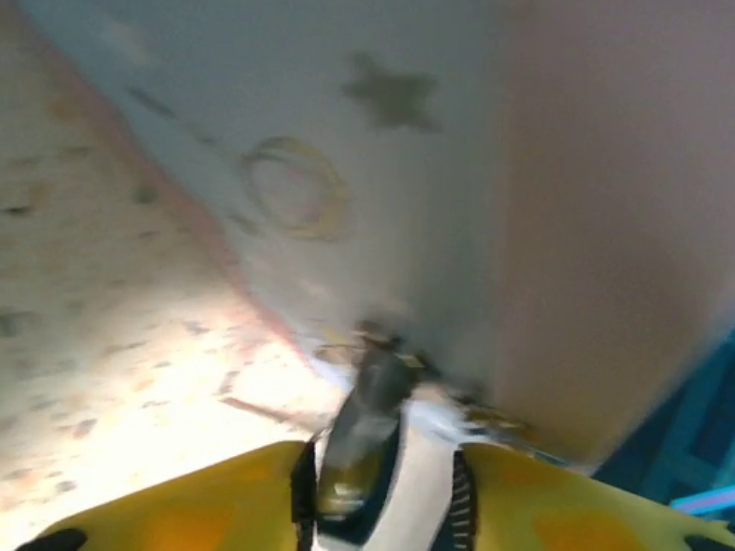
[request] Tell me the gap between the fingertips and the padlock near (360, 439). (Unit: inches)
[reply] 0.3 inches
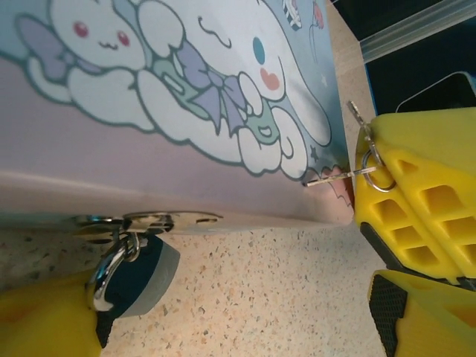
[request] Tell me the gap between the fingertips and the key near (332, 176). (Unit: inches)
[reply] 1.8 inches
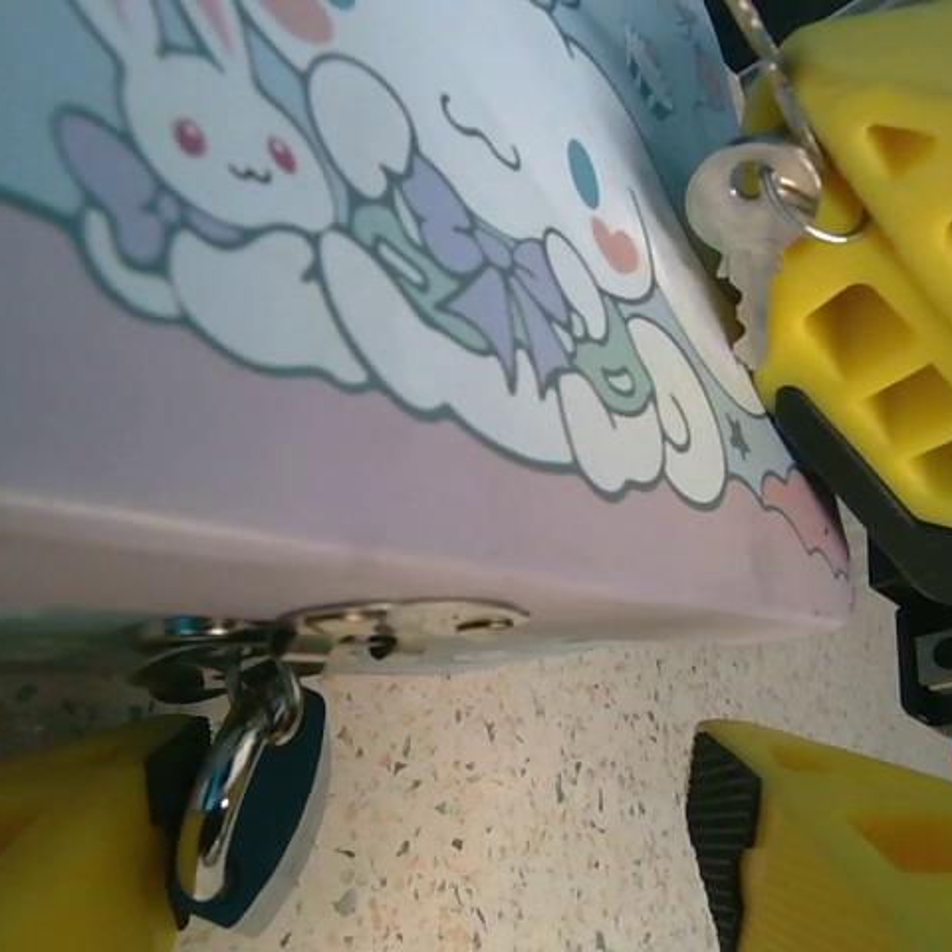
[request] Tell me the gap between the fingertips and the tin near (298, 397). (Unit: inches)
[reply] 2.5 inches
